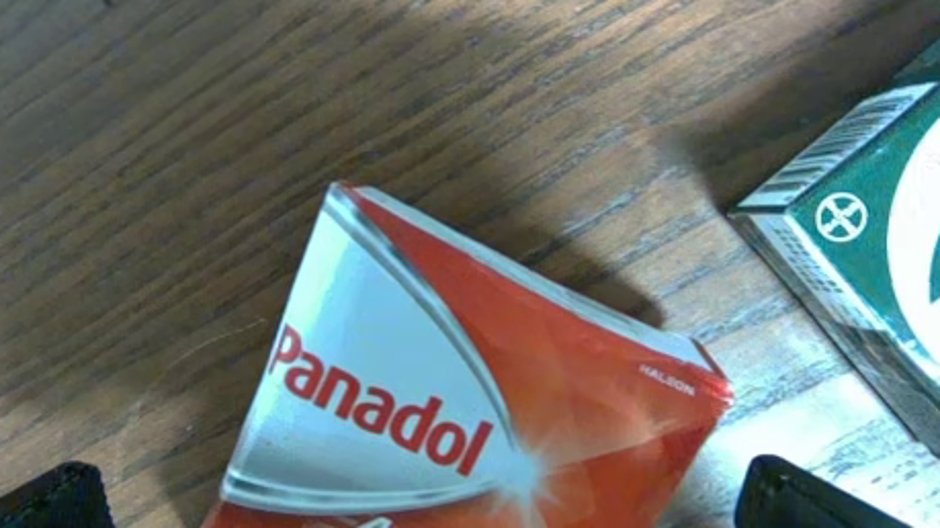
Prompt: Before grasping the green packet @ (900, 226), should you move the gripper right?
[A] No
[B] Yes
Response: [B] Yes

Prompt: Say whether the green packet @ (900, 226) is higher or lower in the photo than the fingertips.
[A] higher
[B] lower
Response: [A] higher

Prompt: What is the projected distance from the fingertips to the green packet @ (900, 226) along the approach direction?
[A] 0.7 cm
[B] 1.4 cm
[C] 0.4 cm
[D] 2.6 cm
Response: [D] 2.6 cm

